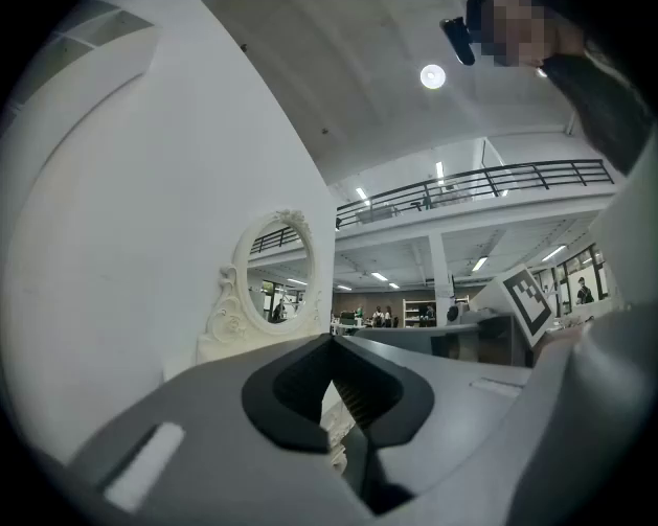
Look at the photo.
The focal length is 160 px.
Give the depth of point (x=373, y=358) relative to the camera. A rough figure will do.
about 7 cm
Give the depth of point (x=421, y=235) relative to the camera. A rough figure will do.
about 277 cm
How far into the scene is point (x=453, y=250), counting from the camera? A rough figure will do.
about 324 cm
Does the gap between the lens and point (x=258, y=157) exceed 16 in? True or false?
true
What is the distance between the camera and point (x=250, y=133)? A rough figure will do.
about 73 cm
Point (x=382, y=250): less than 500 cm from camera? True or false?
true
